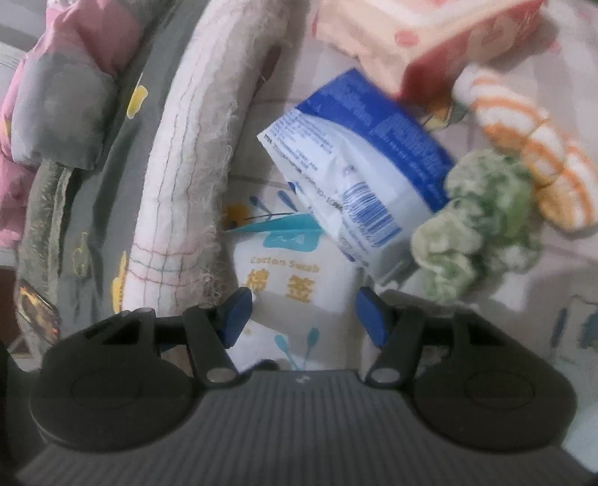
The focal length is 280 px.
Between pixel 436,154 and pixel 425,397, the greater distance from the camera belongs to pixel 436,154.
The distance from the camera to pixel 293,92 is 22.1 centimetres.
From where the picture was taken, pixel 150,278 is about 17.8 centimetres away.
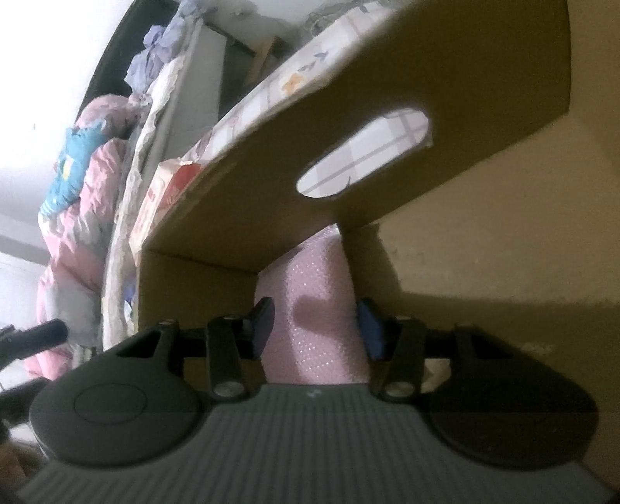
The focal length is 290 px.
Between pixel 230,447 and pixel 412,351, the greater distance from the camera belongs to pixel 412,351.
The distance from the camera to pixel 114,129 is 92.6 centimetres.
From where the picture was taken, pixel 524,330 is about 10.7 centimetres away.
